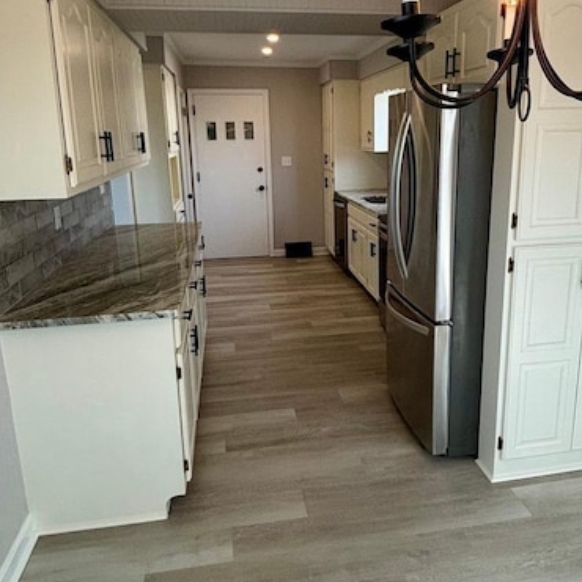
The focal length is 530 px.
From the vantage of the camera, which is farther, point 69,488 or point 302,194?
point 302,194

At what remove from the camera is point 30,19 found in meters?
1.76

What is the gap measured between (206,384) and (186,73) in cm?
426

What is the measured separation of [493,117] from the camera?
7.12ft

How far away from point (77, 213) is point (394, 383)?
211cm

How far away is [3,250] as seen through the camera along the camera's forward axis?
2.17m

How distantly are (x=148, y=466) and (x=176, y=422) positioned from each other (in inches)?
8.7

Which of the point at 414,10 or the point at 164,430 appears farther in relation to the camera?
the point at 164,430

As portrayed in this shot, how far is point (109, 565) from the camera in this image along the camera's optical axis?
6.95 ft

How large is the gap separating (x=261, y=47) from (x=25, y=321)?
13.4 feet

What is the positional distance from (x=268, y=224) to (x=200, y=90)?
5.88ft

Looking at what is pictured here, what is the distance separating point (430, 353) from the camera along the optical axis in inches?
99.8

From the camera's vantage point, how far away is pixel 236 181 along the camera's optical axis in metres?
6.59

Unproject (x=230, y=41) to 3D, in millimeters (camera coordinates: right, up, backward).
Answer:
(-555, 2327, -4841)

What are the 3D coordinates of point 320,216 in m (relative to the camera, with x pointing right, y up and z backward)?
(0.39, 0.98, -6.84)

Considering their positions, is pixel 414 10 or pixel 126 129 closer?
pixel 414 10

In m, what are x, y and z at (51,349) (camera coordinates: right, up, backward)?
(-0.90, -0.21, -2.10)

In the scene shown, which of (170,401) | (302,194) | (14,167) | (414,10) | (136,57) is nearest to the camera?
(414,10)

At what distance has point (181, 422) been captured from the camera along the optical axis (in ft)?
7.36

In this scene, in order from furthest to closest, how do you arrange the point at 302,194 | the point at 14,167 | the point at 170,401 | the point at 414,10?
the point at 302,194 > the point at 170,401 > the point at 14,167 > the point at 414,10

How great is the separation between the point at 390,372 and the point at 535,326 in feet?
3.32

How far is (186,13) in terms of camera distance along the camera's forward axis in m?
2.61

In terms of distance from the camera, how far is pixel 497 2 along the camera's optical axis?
1.96 metres
